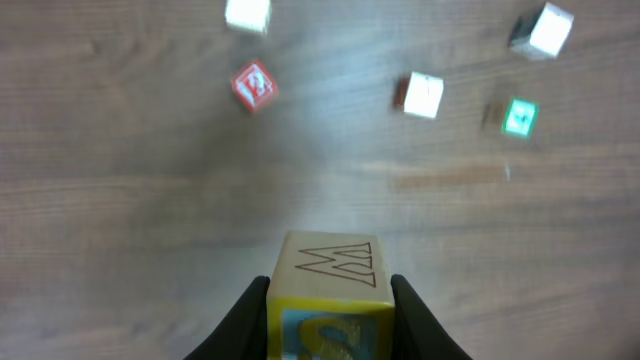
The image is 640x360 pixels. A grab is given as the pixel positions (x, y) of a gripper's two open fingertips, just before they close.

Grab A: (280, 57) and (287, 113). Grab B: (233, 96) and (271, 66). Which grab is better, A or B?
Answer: B

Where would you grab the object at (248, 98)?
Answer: [[236, 107], [278, 68]]

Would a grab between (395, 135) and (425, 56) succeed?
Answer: Yes

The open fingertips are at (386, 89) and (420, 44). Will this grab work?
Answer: No

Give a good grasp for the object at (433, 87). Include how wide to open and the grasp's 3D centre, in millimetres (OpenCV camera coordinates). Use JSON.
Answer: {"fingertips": [[383, 87], [445, 99]], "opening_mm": 62, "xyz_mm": [88, -82, 305]}

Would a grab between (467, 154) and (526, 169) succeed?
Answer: No

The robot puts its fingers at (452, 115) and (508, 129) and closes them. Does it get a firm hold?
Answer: No

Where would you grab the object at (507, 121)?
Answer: [[497, 82], [524, 143]]

